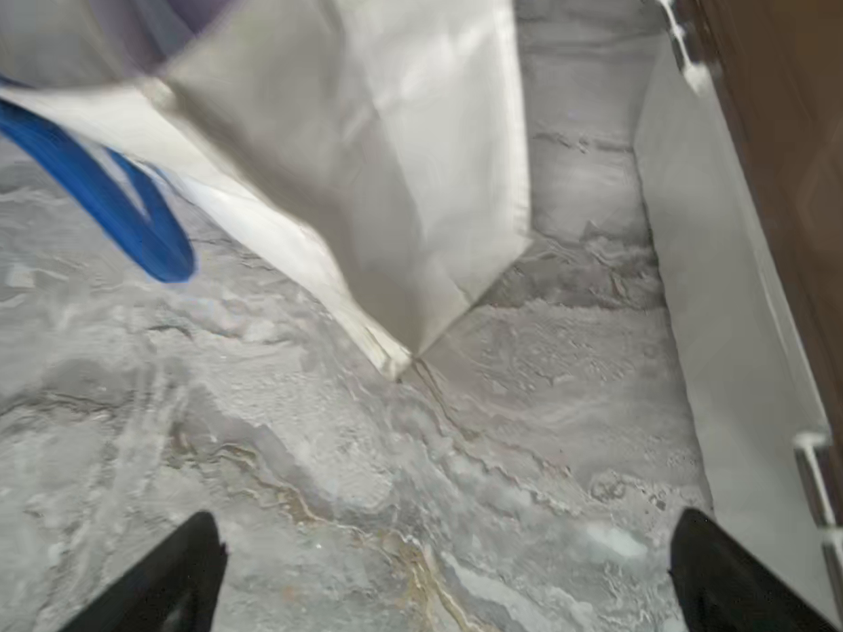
[request] Which way should I jog the tool to line it up with the bag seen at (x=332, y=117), left or right?
[reply] left
[request] How far does the TCP still need to travel forward to reach the level of the bag? In cm, please.
[reply] 12.0cm
